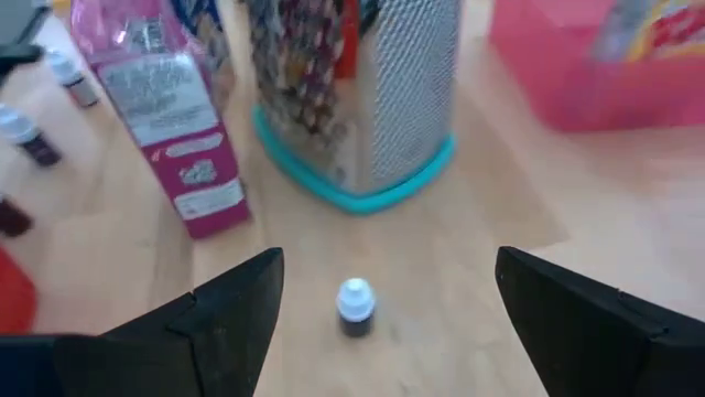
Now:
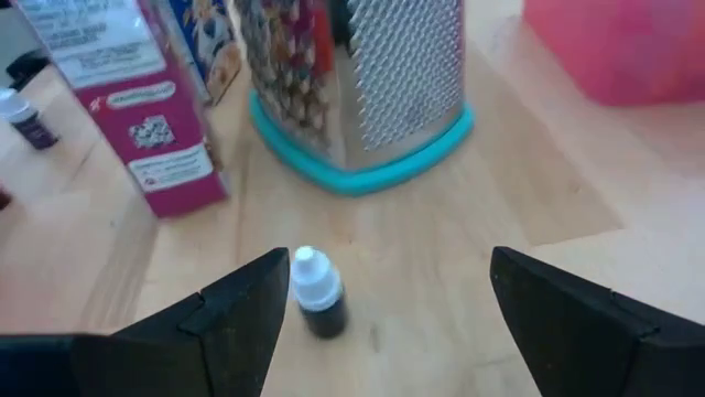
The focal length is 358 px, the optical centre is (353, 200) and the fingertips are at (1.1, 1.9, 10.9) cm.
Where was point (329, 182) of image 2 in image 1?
[343, 205]
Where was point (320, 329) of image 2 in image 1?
[351, 331]
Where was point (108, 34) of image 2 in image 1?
[176, 103]
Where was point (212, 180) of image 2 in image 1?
[242, 206]
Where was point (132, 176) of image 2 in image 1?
[173, 207]
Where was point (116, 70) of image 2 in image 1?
[177, 128]
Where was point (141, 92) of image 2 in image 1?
[194, 143]
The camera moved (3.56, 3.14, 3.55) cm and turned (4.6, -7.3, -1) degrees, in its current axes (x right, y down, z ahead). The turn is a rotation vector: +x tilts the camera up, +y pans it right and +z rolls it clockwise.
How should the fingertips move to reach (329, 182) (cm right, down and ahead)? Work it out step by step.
Match in image 1: (343, 205)
Lens distortion: small
Without the rotation = (343, 205) rotated by (-4.6, 7.3, 1) degrees = (388, 234)
Shift in x = 388 - 329 = 59 px
Pixels from centre = 388 - 353 = 35 px
Depth = (focal length · move right - pixels from centre · move ahead) / shift = (358 · 3.56 - 35 · 3.55) / 59 = (1274.48 - 124.25) / 59 = 1150.23 / 59 = 19.5 cm
Right of the camera = (x - centre x) · depth / focal length = (329 - 353) · 19.5 / 358 = -1.3 cm
Down from the camera = (y - centre y) · depth / focal length = (182 - 200) · 19.5 / 358 = -1.0 cm
Offset = (right, down, depth) - fingertips = (-1.3, -1.0, 19.5) - (1.1, 1.9, 10.9) = (-2.4, -2.9, 8.6) cm
Between the fingers? no
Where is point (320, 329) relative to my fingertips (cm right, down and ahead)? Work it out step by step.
Match in image 1: (351, 331)
Lens distortion: small
Without the rotation = (351, 331) rotated by (-4.6, 7.3, 1) degrees = (395, 366)
Shift in x = 395 - 320 = 75 px
Pixels from centre = 395 - 353 = 42 px
Depth = (focal length · move right - pixels from centre · move ahead) / shift = (358 · 3.56 - 42 · 3.55) / 75 = (1274.48 - 149.1) / 75 = 1125.38 / 75 = 15.0 cm
Right of the camera = (x - centre x) · depth / focal length = (320 - 353) · 15.0 / 358 = -1.4 cm
Down from the camera = (y - centre y) · depth / focal length = (329 - 200) · 15.0 / 358 = 5.4 cm
Offset = (right, down, depth) - fingertips = (-1.4, 5.4, 15.0) - (1.1, 1.9, 10.9) = (-2.5, 3.5, 4.1) cm
Between the fingers? no
